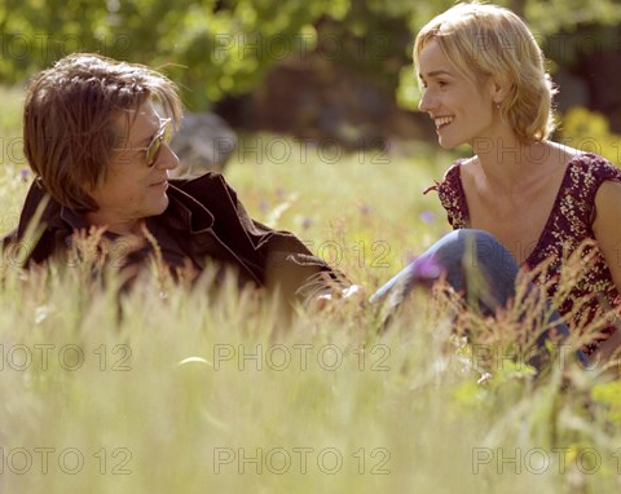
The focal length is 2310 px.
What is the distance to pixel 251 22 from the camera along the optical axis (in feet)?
86.1

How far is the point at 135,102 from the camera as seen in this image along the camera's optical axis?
264 inches

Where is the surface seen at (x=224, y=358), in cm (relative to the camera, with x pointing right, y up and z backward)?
(-18, -23, -473)

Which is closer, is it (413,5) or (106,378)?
(106,378)

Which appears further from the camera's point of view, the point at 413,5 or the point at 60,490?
the point at 413,5

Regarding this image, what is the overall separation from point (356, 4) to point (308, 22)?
1235 centimetres

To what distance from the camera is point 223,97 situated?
130 feet

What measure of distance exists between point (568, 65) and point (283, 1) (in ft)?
60.3

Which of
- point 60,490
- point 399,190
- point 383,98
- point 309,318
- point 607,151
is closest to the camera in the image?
point 60,490

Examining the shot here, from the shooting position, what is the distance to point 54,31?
24.9 m

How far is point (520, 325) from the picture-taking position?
5386 millimetres

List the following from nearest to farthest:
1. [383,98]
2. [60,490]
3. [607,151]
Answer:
1. [60,490]
2. [607,151]
3. [383,98]

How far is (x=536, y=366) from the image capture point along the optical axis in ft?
18.2

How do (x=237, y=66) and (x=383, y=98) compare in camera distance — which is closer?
(x=237, y=66)

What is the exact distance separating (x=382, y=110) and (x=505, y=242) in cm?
3596

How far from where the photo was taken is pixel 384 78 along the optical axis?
1558 inches

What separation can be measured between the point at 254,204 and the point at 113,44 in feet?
45.3

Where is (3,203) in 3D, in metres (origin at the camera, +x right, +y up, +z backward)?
(-1.05, 0.15, -7.89)

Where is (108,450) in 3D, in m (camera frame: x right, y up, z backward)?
(-0.36, -0.37, -4.15)

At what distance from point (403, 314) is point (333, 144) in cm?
2892

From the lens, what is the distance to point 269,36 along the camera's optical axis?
2578cm

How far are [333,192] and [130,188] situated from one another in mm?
11771

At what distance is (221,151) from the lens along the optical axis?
20.6 metres
